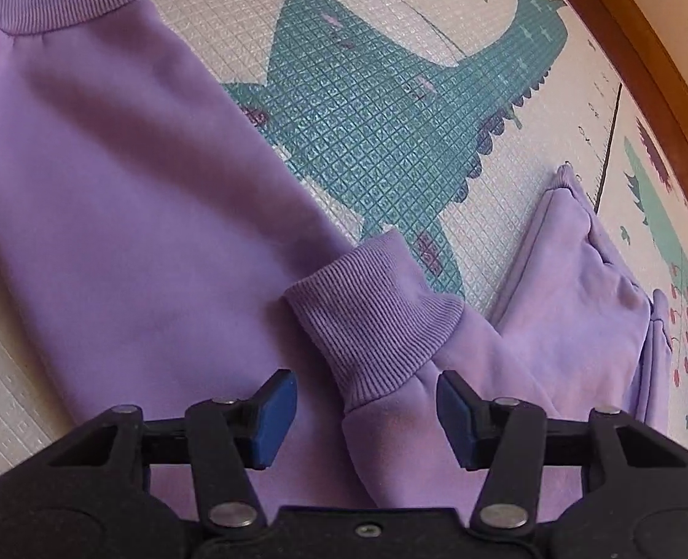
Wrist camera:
1. Find the distance between the point at 594,263 and the camera.
A) 13.6 inches
B) 8.8 inches
A
2. Distance from the point at 629,389 to the point at 660,187?
A) 9.4 inches
B) 20.4 inches
B
3. Which sits further from the lens, the point at 660,187 or the point at 629,389?
A) the point at 660,187
B) the point at 629,389
A
